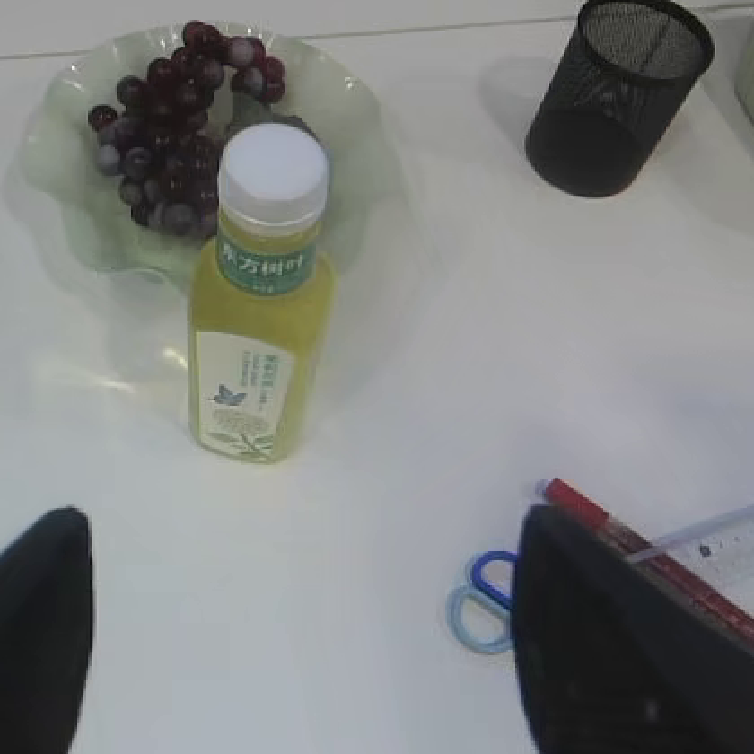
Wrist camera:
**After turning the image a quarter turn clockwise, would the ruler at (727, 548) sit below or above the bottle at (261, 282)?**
below

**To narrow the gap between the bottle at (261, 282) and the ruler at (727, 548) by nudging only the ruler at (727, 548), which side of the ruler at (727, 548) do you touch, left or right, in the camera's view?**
right

